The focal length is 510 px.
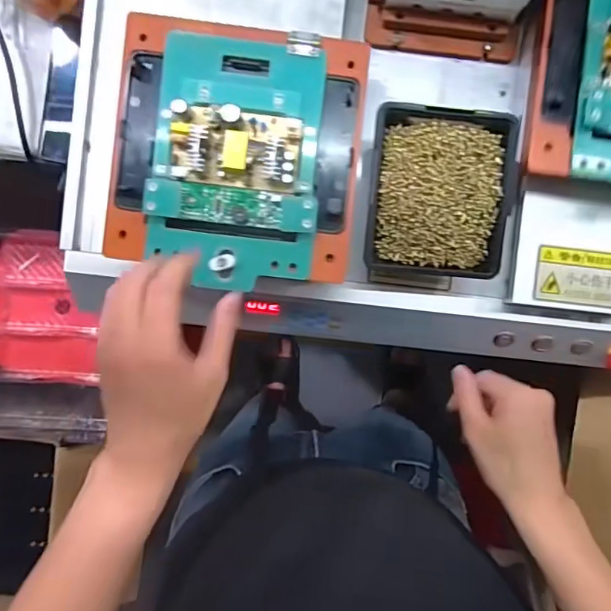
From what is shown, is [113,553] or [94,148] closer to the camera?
[113,553]

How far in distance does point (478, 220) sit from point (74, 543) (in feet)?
1.27

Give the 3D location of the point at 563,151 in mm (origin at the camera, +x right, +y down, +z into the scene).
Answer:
(217, -129, 414)

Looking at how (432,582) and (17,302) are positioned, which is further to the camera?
(17,302)

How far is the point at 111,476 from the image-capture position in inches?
14.07

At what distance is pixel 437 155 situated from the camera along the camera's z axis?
0.43 m

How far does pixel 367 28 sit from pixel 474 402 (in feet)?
1.17

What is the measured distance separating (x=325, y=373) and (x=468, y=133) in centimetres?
108.4

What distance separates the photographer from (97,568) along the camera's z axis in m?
0.35

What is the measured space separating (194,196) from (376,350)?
3.301 ft

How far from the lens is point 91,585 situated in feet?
1.13

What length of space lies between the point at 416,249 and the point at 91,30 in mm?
362

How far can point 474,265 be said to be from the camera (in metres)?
0.45

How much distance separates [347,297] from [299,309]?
0.156ft

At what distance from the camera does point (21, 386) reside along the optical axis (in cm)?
97.4

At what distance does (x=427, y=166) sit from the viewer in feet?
1.40

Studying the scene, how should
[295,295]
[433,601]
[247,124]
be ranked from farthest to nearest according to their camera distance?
[295,295] → [247,124] → [433,601]

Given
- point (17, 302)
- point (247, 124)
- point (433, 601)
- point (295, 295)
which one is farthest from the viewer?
point (17, 302)

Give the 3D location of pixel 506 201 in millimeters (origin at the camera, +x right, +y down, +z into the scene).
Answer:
(174, -89, 426)

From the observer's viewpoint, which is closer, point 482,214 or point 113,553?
point 113,553

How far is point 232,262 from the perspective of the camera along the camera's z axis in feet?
1.35

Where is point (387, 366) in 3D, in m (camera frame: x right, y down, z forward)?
(0.225, 0.160, 1.346)

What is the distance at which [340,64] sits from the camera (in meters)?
0.42
